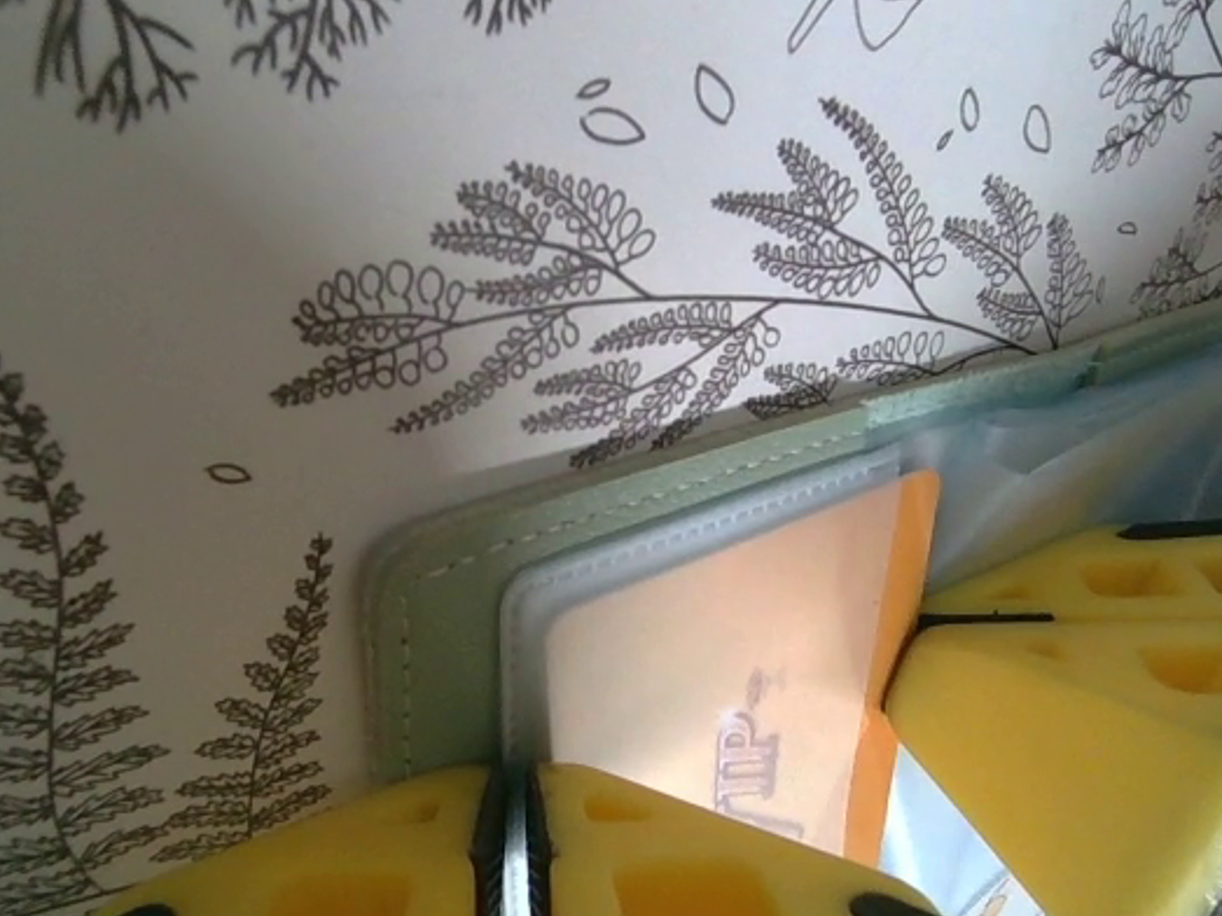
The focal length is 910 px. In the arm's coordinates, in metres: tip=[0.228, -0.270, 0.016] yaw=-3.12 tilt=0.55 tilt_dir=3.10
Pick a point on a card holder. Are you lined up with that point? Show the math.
Card holder: at (442, 611)
Spot straight below the gripper: (511, 801)
Gap right in the picture ≈ -0.005 m
Gap up in the picture ≈ 0.026 m
Picture right, in the arm's axes = (cos(yaw), sin(yaw)) = (cos(-3.12), sin(-3.12)) = (-1.000, -0.022)
Picture up, in the arm's axes = (-sin(yaw), cos(yaw)) = (0.022, -1.000)
Move = gap right * picture right + gap up * picture up = -0.005 * (-1.000, -0.022) + 0.026 * (0.022, -1.000) = (0.006, -0.026) m
New position = tip + move = (0.228, -0.270) + (0.006, -0.026) = (0.234, -0.296) m
Distance to move = sqrt(0.006^2 + (-0.026)^2) = 0.027 m
Lined up (within 0.02 m)? 0.027 >= 0.02, so no
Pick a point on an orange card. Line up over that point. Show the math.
Orange card: at (744, 655)
Spot straight below the gripper: (511, 801)
Gap right in the picture ≈ 0.028 m
Gap up in the picture ≈ 0.009 m
Picture right, in the arm's axes = (cos(yaw), sin(yaw)) = (cos(-3.12), sin(-3.12)) = (-1.000, -0.022)
Picture up, in the arm's axes = (-sin(yaw), cos(yaw)) = (0.022, -1.000)
Move = gap right * picture right + gap up * picture up = 0.028 * (-1.000, -0.022) + 0.009 * (0.022, -1.000) = (-0.028, -0.010) m
New position = tip + move = (0.228, -0.270) + (-0.028, -0.010) = (0.200, -0.280) m
Distance to move = sqrt((-0.028)^2 + (-0.010)^2) = 0.030 m
Lined up already (within 0.02 m)? 0.030 >= 0.02, so no
